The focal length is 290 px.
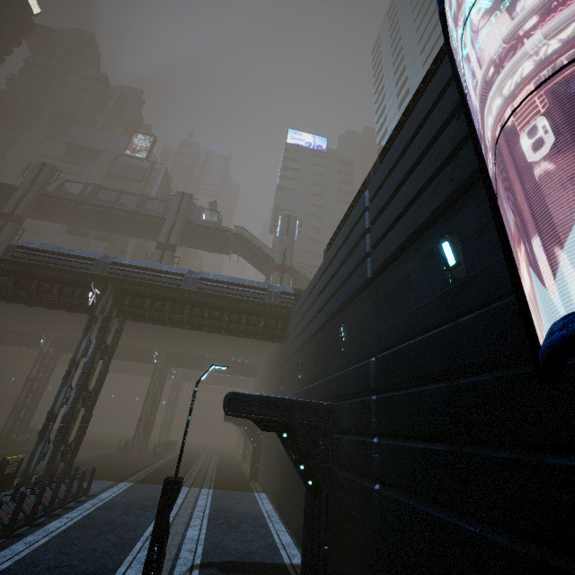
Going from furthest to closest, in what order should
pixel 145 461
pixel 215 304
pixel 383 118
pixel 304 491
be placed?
pixel 383 118 → pixel 145 461 → pixel 215 304 → pixel 304 491

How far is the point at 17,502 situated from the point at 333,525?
34.2ft

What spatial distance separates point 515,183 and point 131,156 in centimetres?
6648

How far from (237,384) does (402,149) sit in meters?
50.5

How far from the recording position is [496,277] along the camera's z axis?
4.43 meters

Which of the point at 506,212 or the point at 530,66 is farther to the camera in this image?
the point at 530,66

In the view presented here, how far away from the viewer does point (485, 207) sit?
4.89m

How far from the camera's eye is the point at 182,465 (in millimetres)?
27672

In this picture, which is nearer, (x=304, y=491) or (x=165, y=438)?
(x=304, y=491)

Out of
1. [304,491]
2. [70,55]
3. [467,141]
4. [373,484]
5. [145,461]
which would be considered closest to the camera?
[467,141]

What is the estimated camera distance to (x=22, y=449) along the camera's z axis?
29.4m

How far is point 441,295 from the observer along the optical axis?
560cm

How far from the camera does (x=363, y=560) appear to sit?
667cm

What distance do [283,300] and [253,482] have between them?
15.2m

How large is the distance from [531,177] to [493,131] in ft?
3.75

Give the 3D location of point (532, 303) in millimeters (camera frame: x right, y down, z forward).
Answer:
(2681, 172, 3148)

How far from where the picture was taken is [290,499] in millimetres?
13602

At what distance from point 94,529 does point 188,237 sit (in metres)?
33.3

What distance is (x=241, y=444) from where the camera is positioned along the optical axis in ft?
171

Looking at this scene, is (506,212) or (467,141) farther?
(467,141)

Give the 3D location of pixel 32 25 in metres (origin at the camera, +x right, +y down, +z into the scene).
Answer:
(-48.92, -50.30, 55.22)

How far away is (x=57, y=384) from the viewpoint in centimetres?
6125

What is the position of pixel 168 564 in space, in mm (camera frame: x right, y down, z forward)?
(-3600, 8383, 8695)
